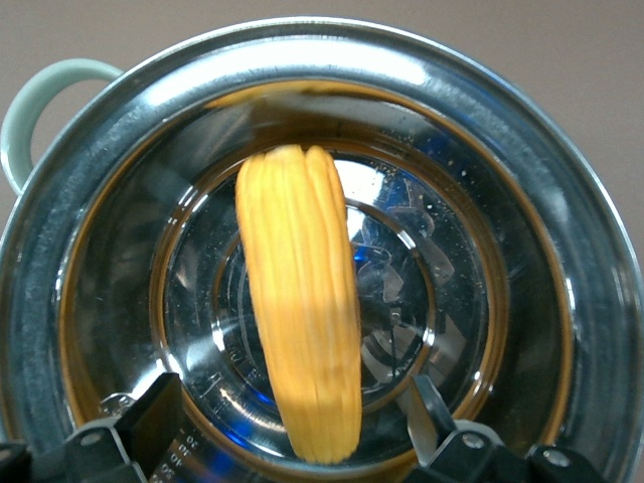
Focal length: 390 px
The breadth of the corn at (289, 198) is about 4 cm.
